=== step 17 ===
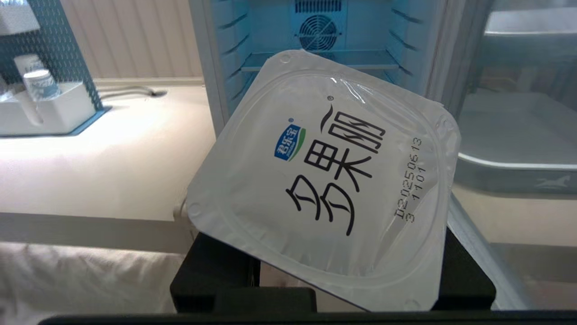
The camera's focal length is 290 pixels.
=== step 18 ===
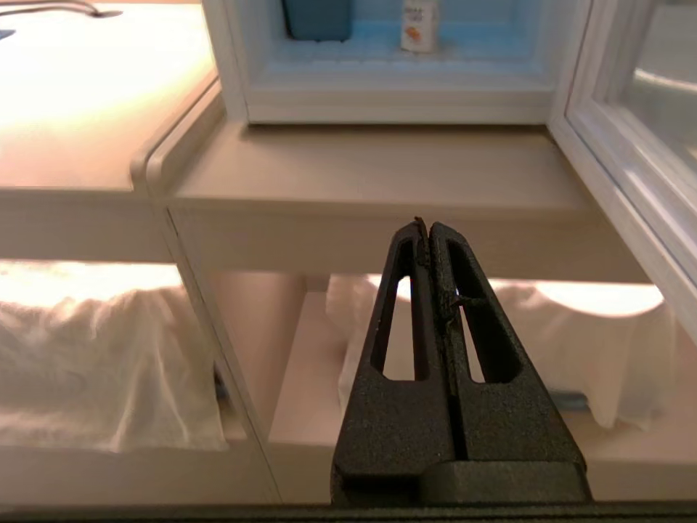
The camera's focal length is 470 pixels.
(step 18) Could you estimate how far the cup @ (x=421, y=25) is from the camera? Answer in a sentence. It's 52.7 cm away.
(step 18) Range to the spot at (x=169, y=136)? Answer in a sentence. I'd estimate 48.5 cm.
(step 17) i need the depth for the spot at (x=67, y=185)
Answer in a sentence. That's 61.2 cm.
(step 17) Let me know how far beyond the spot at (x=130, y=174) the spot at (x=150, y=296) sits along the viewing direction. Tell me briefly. Roughly 18.8 cm.
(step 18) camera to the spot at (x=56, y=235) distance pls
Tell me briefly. Maybe 51.3 cm.
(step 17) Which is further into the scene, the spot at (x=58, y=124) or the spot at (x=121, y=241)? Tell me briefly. The spot at (x=58, y=124), by depth.
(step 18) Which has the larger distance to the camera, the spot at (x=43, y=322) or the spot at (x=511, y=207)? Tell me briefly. The spot at (x=43, y=322).
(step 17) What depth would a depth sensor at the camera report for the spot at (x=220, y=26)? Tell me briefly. Roughly 46.5 cm from the viewpoint.
